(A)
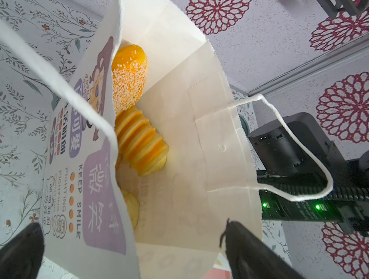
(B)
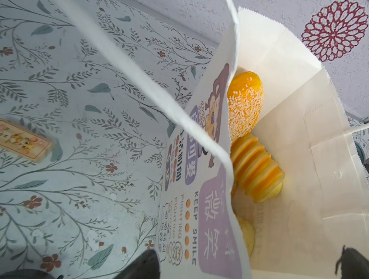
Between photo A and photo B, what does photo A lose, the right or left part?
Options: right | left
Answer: left
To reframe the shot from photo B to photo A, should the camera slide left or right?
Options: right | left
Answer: right
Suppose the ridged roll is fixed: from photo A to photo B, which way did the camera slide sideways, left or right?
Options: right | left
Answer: left
